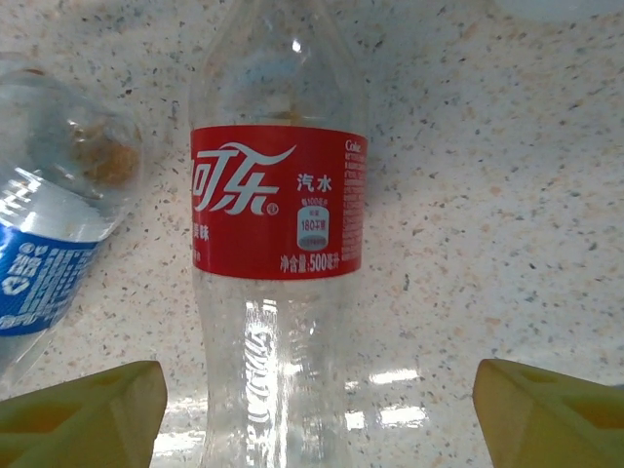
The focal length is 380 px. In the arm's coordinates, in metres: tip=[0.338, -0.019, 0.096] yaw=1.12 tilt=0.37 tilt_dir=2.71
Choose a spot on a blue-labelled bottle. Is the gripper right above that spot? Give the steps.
Blue-labelled bottle: pixel (49, 253)
Going straight down, the gripper lands at: (319, 298)
Error right in the picture ~ -0.092 m
Error up in the picture ~ 0.027 m
Picture right, in the arm's axes = (cos(yaw), sin(yaw)) = (cos(1.12), sin(1.12)) = (0.436, 0.900)
Picture up, in the arm's axes = (-sin(yaw), cos(yaw)) = (-0.900, 0.436)
Move = error right * picture right + error up * picture up = -0.092 * (0.436, 0.900) + 0.027 * (-0.900, 0.436) = (-0.064, -0.071) m
Goal = tip + move = (0.338, -0.019) + (-0.064, -0.071) = (0.274, -0.090) m
Length of the move = sqrt((-0.064)**2 + (-0.071)**2) = 0.096 m
Lined up (within 0.02 m)? 0.096 >= 0.02, so no
